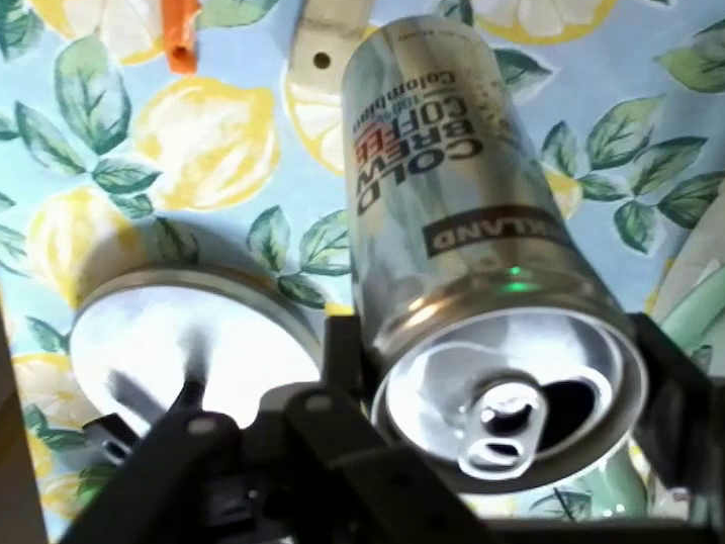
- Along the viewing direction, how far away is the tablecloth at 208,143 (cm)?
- 35.7 centimeters
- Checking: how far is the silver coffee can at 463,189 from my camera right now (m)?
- 0.153 meters
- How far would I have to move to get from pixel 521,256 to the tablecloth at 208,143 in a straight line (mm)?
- 251 millimeters
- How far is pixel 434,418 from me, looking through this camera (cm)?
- 14.3 centimeters
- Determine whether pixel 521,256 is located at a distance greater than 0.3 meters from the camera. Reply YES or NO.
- NO
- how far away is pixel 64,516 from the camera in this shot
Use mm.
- 598 millimeters
